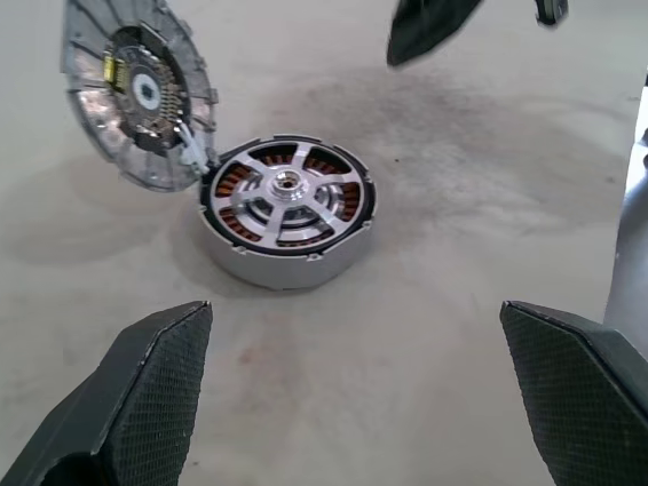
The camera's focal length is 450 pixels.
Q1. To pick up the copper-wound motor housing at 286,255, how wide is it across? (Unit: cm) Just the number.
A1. 8.8

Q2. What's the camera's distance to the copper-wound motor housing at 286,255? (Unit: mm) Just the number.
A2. 213

